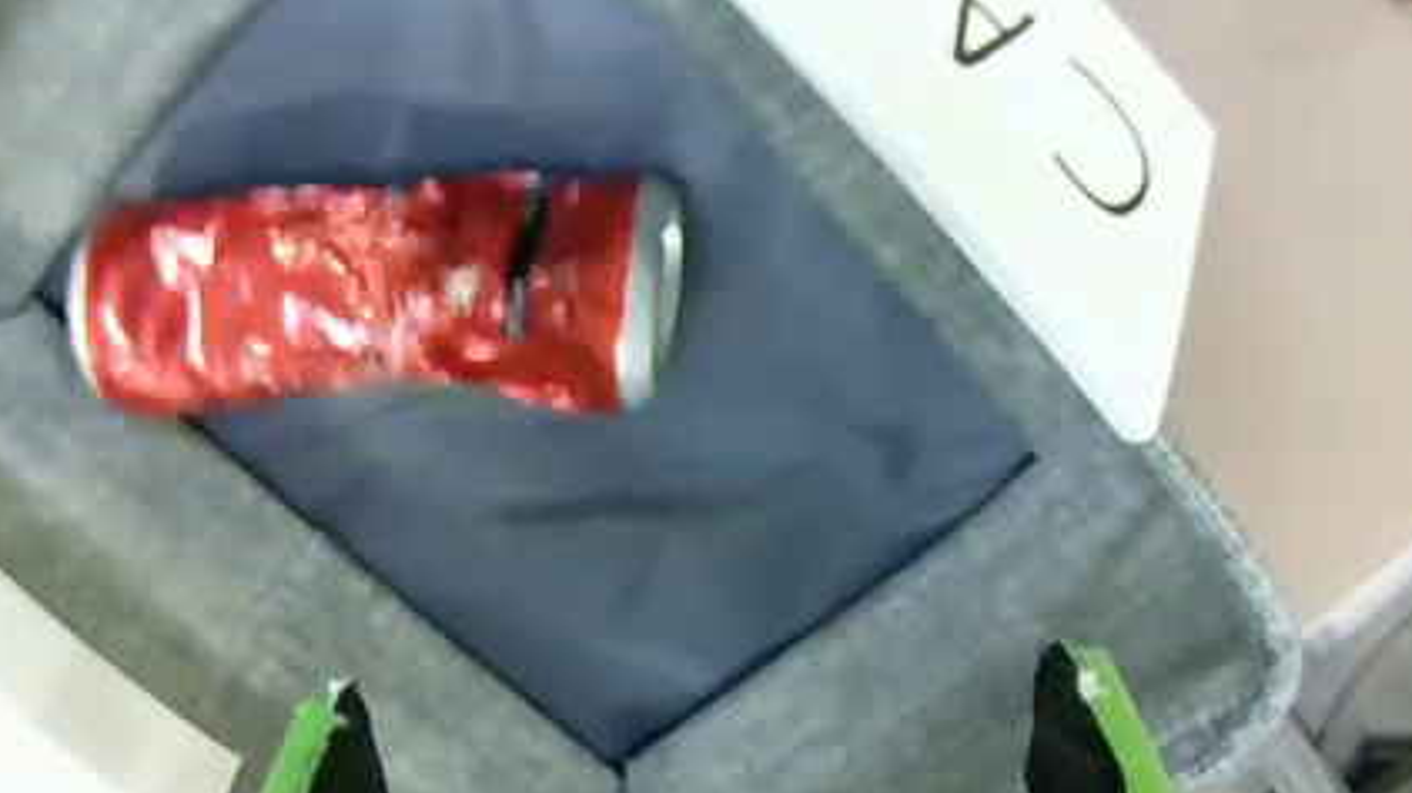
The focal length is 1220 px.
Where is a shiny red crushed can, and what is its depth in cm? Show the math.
Pixel: (520, 282)
Edge pixels: (374, 190), (375, 384)
Size in the image = sqrt((375 - 374)^2 + (384 - 190)^2) = 194 px
Actual size ≈ 4.2 cm
Distance from the camera = focal length * actual size / size in the image = 1220 * 4.2 / 194 = 26.4 cm
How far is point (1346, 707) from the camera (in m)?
1.439
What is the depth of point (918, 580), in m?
0.316
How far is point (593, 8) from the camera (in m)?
0.258
